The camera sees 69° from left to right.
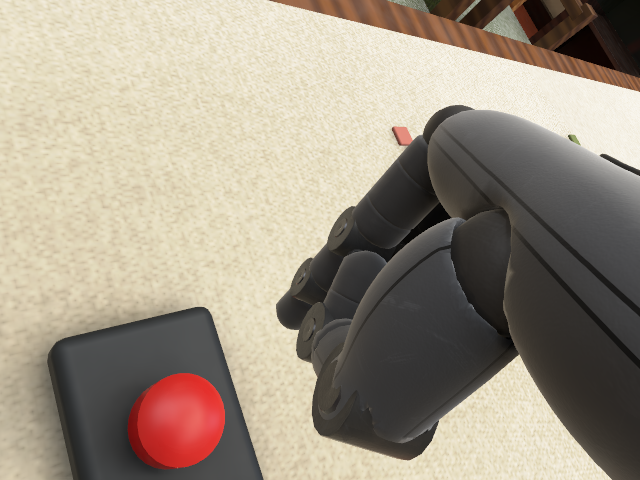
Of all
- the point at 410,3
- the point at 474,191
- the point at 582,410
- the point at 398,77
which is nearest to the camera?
the point at 582,410

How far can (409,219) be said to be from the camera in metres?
0.143

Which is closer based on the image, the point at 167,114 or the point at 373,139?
the point at 167,114

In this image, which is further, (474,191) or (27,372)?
(27,372)

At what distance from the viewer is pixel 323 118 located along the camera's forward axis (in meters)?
0.467

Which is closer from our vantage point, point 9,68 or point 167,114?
point 9,68

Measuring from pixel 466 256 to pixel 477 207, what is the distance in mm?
15

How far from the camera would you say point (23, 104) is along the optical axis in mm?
300

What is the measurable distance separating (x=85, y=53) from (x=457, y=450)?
0.424 metres

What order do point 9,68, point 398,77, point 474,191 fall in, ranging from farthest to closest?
1. point 398,77
2. point 9,68
3. point 474,191

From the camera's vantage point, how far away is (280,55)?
47.0 cm

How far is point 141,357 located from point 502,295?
223 mm

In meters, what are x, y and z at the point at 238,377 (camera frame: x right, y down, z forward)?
(-0.053, 0.090, 0.306)

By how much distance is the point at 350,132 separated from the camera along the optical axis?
482 mm

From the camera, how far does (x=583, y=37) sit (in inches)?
118.62

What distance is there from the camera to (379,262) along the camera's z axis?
0.462ft

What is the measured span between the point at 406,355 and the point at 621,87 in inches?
55.64

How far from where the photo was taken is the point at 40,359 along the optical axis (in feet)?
0.815

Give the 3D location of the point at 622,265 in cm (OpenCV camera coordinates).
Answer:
(4.0, 0.3, 6.1)

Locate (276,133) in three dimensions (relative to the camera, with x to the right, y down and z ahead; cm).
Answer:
(-3.9, -9.6, 42.0)

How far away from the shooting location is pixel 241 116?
0.404 m

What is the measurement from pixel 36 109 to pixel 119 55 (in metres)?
0.085

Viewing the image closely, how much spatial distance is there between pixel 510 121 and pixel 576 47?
358.4 cm
